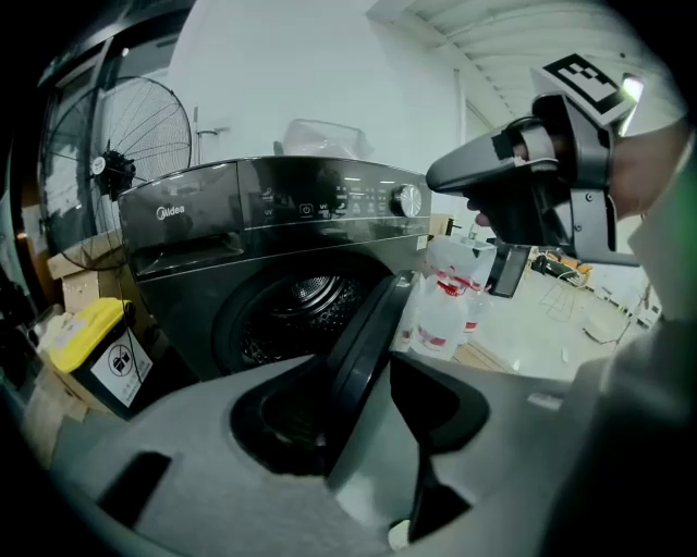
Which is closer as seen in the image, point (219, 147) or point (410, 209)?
point (410, 209)

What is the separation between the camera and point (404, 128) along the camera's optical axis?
3.059ft

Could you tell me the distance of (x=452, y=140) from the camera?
116.7cm

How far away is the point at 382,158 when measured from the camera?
973 mm

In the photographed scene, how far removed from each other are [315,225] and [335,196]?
0.05 m

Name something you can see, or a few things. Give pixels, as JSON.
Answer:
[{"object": "drum", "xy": [300, 306]}]

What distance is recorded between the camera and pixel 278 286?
0.25 meters

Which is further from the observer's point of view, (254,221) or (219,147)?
(219,147)

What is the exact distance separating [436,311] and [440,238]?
0.87m

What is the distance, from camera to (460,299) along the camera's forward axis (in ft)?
2.40

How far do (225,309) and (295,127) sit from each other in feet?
1.06

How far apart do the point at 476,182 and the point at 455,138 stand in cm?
190.9

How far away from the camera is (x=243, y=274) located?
8.39 inches

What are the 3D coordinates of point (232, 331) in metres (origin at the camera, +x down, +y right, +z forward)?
(0.094, -0.203, 0.235)

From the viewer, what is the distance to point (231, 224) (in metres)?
0.18

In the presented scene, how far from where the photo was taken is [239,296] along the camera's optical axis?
22.2cm

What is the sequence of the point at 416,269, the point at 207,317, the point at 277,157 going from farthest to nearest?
1. the point at 416,269
2. the point at 207,317
3. the point at 277,157

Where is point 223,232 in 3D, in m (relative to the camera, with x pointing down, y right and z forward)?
(-0.058, -0.170, 0.181)
